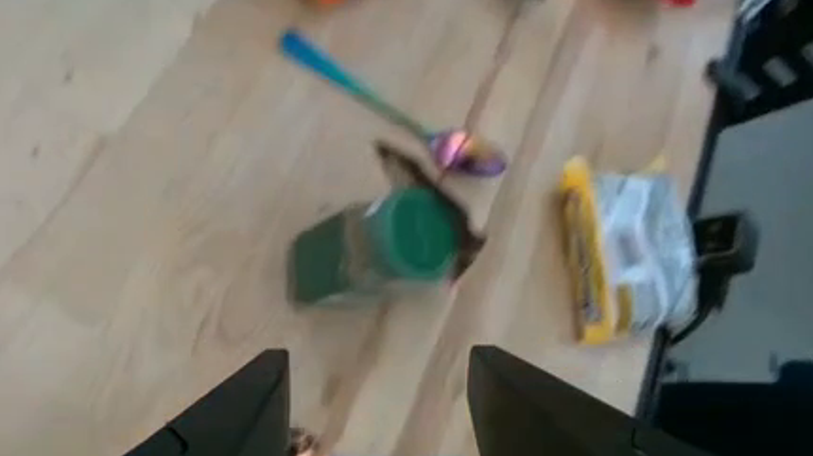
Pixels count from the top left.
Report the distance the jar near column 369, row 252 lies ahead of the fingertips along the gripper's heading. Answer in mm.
171 millimeters

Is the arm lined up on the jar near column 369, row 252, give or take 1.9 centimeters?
no

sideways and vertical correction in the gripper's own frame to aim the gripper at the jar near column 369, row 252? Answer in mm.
right by 13 millimeters; down by 38 millimeters

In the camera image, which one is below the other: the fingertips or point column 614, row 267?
the fingertips

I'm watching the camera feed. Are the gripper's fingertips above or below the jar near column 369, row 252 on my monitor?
below

